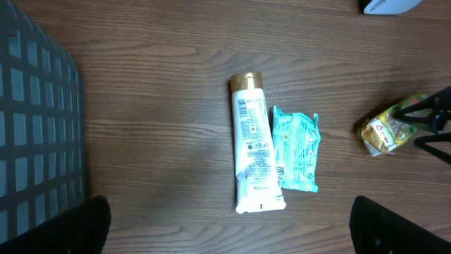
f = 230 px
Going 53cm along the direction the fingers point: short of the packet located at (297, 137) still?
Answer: No.
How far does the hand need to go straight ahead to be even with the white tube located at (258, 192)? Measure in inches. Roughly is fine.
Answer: About 8in.
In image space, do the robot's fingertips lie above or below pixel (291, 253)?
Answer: Above.
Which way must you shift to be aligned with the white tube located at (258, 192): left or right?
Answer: Right.
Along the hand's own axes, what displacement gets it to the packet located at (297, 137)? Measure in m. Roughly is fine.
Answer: Right: 0.11m; down: 0.10m; forward: 0.24m.
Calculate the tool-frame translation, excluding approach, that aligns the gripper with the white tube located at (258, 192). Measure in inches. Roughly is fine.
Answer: Right: 2in; down: 6in.
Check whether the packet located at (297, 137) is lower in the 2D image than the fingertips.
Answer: No.
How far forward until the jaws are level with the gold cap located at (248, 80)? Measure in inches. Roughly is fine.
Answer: About 10in.
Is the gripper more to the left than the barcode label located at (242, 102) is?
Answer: Yes.
